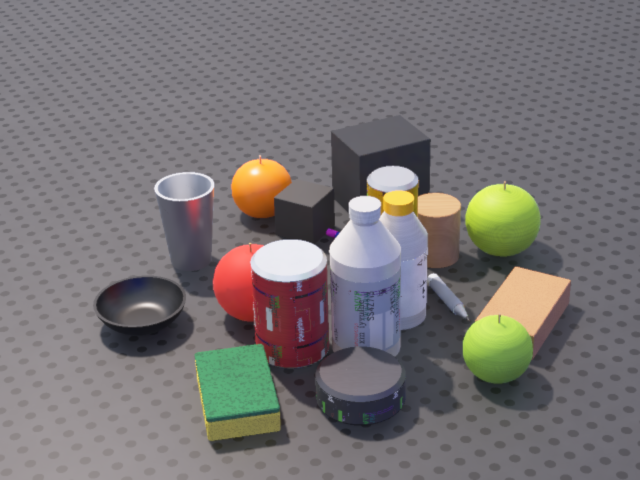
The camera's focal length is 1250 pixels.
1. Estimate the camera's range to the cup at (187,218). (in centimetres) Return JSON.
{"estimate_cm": 136}
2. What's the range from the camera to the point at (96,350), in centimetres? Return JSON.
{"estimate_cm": 128}
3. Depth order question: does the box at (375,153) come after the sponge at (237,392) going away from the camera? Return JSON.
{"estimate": true}
